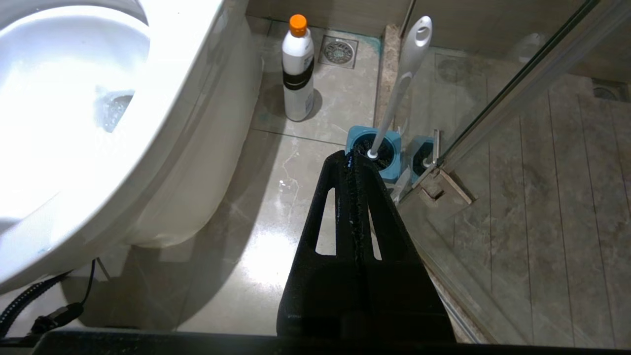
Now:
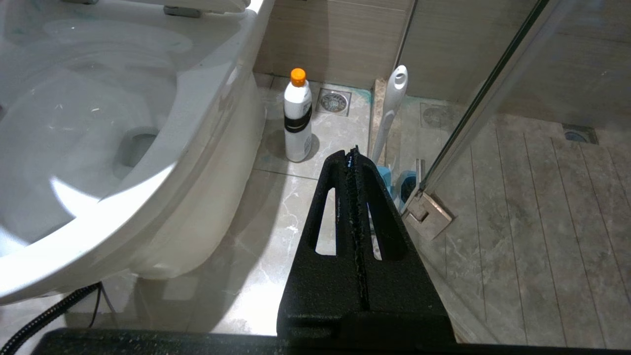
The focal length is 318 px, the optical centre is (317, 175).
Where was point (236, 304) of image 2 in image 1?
[236, 273]
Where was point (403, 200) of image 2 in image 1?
[416, 172]
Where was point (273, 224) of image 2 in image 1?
[273, 189]
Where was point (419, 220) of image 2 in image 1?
[432, 197]
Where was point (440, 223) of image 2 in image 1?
[457, 204]
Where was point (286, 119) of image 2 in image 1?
[284, 74]
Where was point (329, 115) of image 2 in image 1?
[333, 67]
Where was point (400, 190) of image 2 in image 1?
[411, 158]
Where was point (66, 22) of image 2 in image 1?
out of view
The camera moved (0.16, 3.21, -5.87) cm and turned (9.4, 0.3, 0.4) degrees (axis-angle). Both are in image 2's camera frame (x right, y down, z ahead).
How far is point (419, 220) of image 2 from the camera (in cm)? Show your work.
In image 1: (432, 197)
Lens distortion: small
With the camera's turn undone = (432, 197) rotated by (-9.4, -0.3, -0.4) degrees = (433, 250)
Parallax in y = 250 - 220 = 30 px
Pixels from centre = 250 - 175 = 75 px
Depth = (focal length * move down - pixels from centre * move ahead) / parallax = (318 * 3.21 - 75 * (-5.87)) / 30 = (1020.78 - (-440.25)) / 30 = 1461.03 / 30 = 48.7 cm
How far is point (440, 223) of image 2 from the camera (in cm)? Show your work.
In image 1: (457, 204)
Lens distortion: small
With the camera's turn undone = (457, 204) rotated by (-9.4, -0.3, -0.4) degrees = (459, 257)
Parallax in y = 257 - 223 = 34 px
Pixels from centre = 257 - 175 = 82 px
Depth = (focal length * move down - pixels from centre * move ahead) / parallax = (318 * 3.21 - 82 * (-5.87)) / 34 = (1020.78 - (-481.34)) / 34 = 1502.12 / 34 = 44.2 cm
